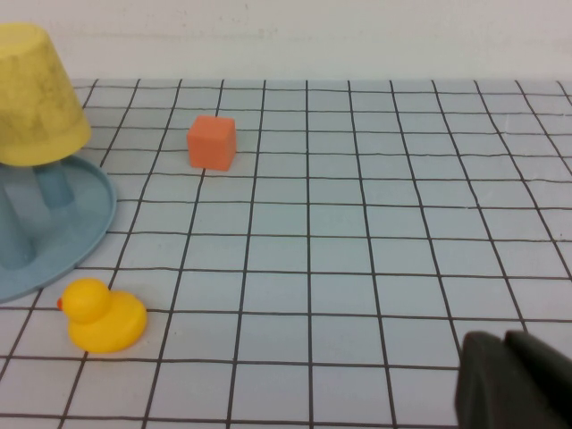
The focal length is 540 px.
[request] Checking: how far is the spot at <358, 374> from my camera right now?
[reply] 36.9 centimetres
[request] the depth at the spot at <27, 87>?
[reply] 39.2 centimetres
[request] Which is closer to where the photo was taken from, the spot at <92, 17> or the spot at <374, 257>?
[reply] the spot at <374, 257>
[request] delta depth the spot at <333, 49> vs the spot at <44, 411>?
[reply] 31.1 centimetres
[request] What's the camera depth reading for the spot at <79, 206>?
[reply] 48.9 centimetres
